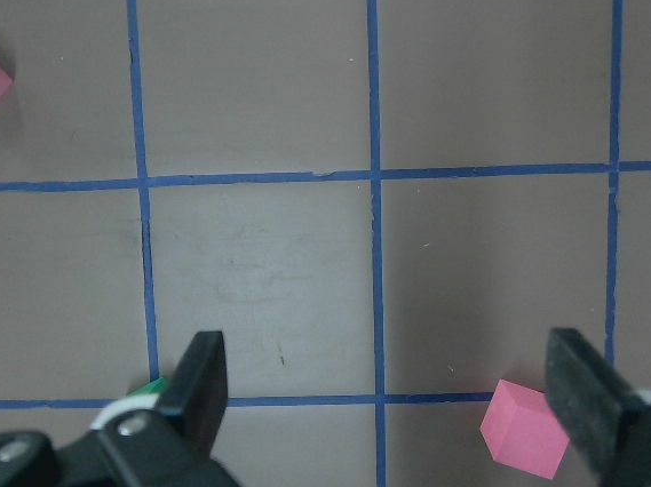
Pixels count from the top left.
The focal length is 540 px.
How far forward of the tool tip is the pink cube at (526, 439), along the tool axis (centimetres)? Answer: approx. 30.3 cm
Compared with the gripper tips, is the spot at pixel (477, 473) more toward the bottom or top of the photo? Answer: bottom
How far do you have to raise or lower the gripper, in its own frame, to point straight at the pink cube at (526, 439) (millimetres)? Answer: down: 242 mm
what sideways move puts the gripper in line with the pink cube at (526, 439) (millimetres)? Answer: right: 151 mm
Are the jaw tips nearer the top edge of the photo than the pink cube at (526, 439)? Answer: yes
